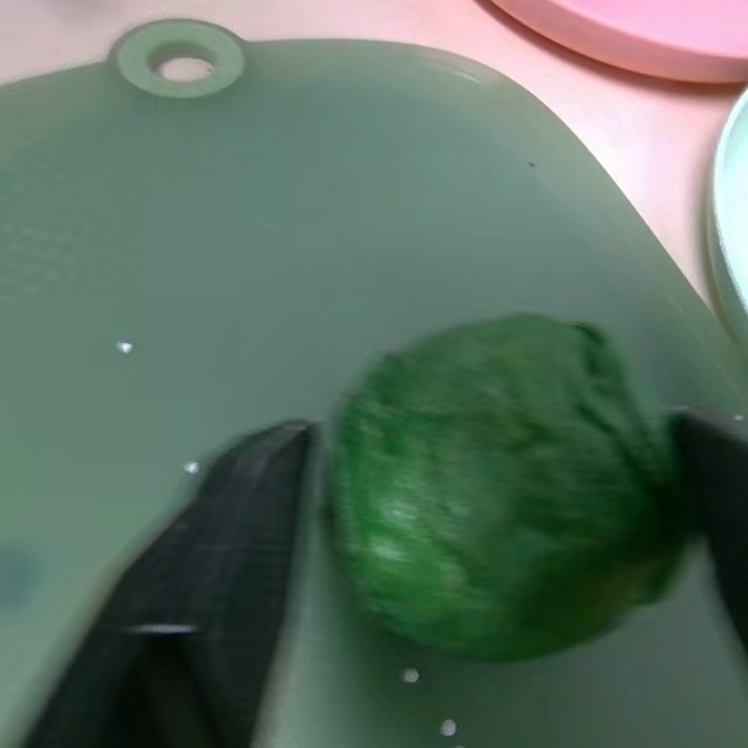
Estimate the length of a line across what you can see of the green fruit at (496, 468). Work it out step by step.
Real size ≈ 5.4 cm
Edges: (458, 327), (546, 655)
Size in the image = √((546 − 458)² + (655 − 327)²) = 340 px
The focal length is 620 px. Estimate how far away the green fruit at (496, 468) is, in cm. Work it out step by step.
Distance from the camera = focal length × real size / size in the image = 620 × 5.4 / 340 = 9.8 cm
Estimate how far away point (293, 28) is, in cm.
19.9
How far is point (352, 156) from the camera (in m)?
0.176
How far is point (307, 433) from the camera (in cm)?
9.9
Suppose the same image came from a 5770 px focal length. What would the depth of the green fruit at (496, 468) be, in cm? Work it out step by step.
Distance from the camera = focal length × real size / size in the image = 5770 × 5.4 / 340 = 91.6 cm
